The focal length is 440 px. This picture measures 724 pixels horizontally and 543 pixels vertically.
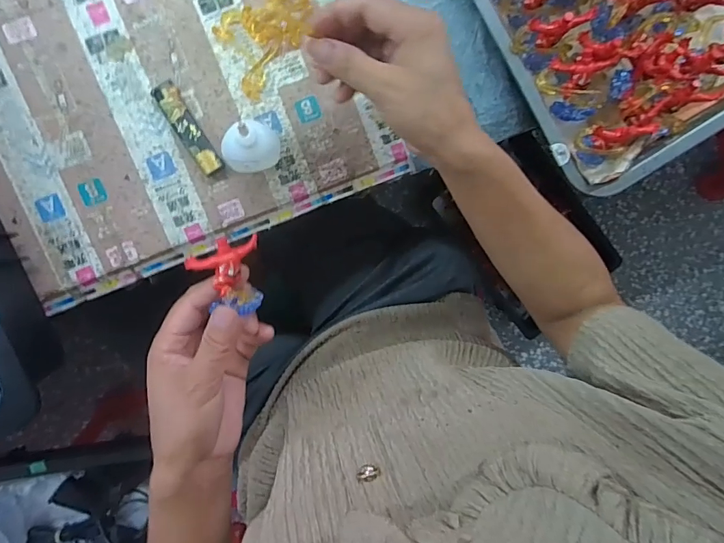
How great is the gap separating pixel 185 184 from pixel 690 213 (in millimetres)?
1344

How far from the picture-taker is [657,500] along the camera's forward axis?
210mm

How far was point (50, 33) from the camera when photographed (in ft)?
1.091

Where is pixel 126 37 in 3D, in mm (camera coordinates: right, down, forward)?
(-192, -190, 343)

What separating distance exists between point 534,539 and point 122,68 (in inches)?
16.57

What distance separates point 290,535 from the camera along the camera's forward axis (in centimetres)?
24.9

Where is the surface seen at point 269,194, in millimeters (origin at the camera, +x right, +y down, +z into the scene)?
(-81, -67, 373)

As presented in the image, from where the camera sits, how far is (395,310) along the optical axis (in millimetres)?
501

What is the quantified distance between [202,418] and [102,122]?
25.3 cm

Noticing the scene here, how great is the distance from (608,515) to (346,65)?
0.285 m

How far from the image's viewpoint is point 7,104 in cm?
33.1

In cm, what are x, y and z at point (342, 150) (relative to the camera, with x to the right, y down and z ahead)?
(-1.8, -10.6, 38.0)

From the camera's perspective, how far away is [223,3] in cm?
35.4

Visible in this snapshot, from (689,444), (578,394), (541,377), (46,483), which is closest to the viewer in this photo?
(689,444)

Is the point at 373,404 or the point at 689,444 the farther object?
the point at 373,404

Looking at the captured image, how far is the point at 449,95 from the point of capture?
11.36 inches

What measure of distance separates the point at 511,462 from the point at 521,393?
0.079 metres

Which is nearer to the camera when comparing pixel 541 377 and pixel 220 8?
pixel 541 377

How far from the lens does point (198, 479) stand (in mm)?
292

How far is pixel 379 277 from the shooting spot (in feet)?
1.688

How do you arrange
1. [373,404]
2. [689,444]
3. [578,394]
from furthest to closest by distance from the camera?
1. [373,404]
2. [578,394]
3. [689,444]

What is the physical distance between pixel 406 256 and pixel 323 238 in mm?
106
